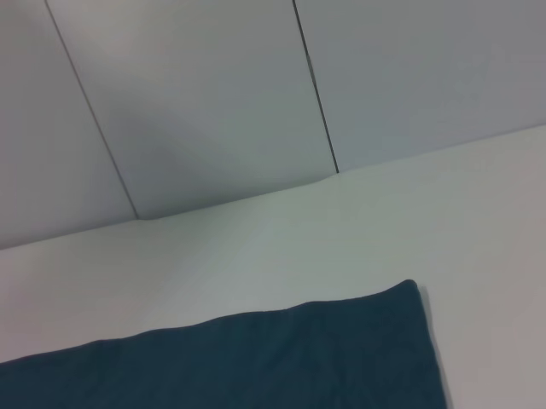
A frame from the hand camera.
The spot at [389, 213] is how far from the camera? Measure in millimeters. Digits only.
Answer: 685
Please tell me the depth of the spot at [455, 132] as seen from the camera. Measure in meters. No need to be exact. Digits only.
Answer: 0.82
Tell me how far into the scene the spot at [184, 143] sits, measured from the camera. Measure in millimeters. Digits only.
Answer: 900
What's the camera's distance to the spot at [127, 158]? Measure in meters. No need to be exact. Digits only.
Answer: 0.93
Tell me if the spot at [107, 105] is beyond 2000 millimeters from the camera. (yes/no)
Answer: No.
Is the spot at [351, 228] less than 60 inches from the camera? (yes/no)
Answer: Yes.
